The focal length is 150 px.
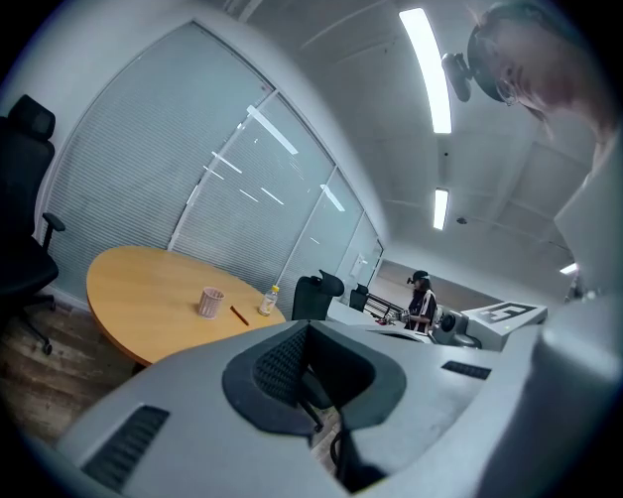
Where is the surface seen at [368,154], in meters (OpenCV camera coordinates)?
(0.970, -1.605, 2.211)

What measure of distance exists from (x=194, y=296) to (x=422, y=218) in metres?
4.579

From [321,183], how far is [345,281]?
1.847 meters

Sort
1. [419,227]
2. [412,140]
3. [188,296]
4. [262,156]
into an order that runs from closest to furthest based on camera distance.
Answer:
[188,296], [262,156], [412,140], [419,227]

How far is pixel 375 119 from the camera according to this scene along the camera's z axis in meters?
1.787

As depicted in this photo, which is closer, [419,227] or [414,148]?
[414,148]

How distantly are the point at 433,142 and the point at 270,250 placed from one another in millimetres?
2765

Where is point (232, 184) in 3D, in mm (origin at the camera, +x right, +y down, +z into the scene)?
(-624, -518, 1053)

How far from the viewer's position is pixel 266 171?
1210 mm

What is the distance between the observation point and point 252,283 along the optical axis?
1432 millimetres

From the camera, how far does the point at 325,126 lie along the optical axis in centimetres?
149.3

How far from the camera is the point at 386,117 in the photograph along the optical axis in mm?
1685

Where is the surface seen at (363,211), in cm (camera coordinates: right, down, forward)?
(92.2, -65.9, 253.9)

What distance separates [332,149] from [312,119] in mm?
437

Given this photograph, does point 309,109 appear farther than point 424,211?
No

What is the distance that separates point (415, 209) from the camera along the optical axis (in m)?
3.277

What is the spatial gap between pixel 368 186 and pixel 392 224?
6.038ft

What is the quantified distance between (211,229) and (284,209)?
69.8 cm

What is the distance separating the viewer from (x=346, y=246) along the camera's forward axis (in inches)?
96.33

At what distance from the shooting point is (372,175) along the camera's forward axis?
8.008ft

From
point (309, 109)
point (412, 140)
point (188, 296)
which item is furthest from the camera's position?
point (412, 140)

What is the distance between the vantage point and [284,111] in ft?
3.648

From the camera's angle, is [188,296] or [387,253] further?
[387,253]
